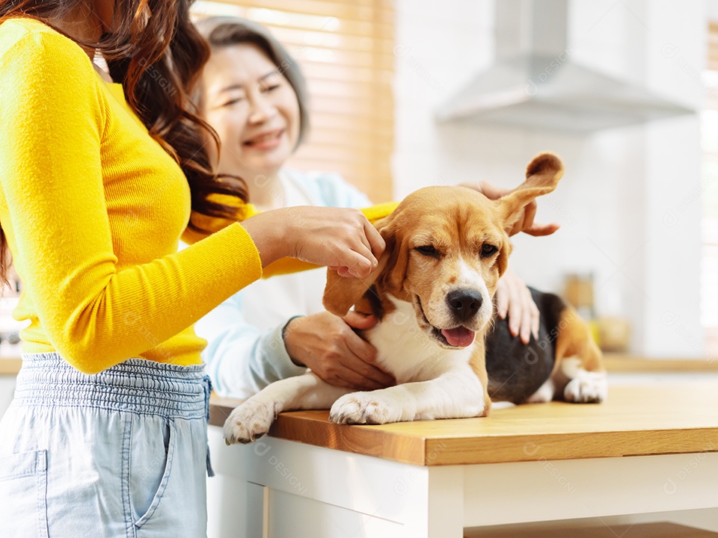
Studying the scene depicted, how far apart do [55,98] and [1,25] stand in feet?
0.44

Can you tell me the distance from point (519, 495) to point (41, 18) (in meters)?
0.77

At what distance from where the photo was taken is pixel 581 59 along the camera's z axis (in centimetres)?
329

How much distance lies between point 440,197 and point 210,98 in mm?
884

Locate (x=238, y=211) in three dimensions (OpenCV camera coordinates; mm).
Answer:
(-189, -91, 1216)

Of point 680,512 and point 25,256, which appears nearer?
point 25,256

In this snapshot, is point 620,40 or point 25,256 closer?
point 25,256

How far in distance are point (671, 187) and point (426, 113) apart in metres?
1.17

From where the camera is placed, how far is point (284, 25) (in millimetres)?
2732

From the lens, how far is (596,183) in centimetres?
329

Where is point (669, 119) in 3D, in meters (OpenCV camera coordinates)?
(1.22, -0.59, 3.07)

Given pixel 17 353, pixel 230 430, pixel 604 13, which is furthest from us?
pixel 604 13

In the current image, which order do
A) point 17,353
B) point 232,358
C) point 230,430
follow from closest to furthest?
point 230,430 → point 232,358 → point 17,353

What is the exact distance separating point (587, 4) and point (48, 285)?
3.01m

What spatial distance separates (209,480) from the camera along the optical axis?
4.16ft

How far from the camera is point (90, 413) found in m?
0.88

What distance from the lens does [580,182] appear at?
3.26 m

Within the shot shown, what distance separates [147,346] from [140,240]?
151 mm

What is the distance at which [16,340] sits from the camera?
2.04 meters

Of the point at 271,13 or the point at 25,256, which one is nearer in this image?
the point at 25,256

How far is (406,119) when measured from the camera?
9.64 ft

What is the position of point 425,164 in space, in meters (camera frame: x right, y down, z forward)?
(0.26, -0.40, 2.97)

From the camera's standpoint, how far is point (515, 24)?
294 centimetres
